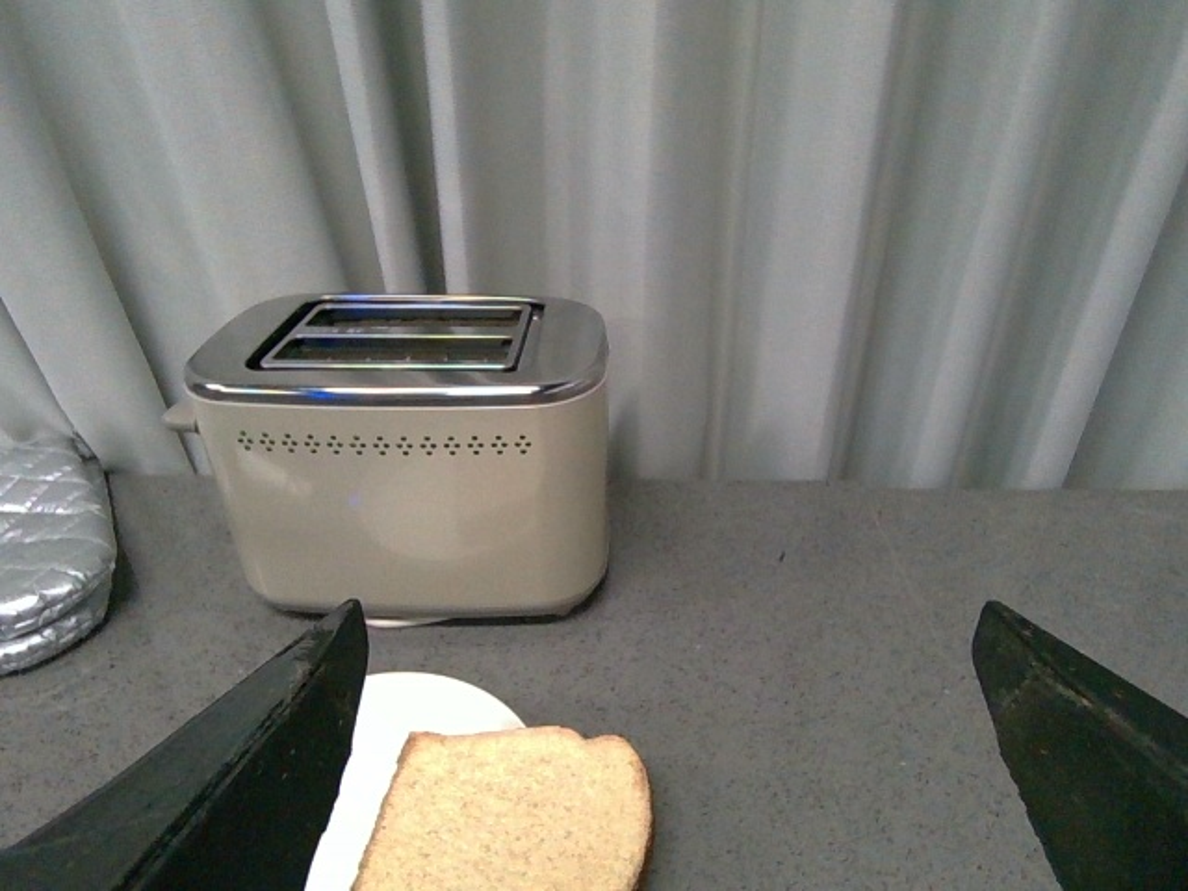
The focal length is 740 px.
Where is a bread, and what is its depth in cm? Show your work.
Pixel: (539, 808)
Opposite edges: (381, 809), (650, 809)
Size in the image = 650 - 381 = 269 px
True size ≈ 13.5 cm
Distance from the camera = focal length * true size / size in the image = 740 * 13.5 / 269 = 37.1 cm
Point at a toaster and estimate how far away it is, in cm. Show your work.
Pixel: (405, 446)
Opposite edges: (210, 457), (606, 457)
Size in the image = 606 - 210 = 396 px
True size ≈ 23.4 cm
Distance from the camera = focal length * true size / size in the image = 740 * 23.4 / 396 = 43.7 cm
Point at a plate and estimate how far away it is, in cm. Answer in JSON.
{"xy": [401, 704], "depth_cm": 43.3}
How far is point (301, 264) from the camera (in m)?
0.569
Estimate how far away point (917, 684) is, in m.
0.455
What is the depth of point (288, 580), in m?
0.480
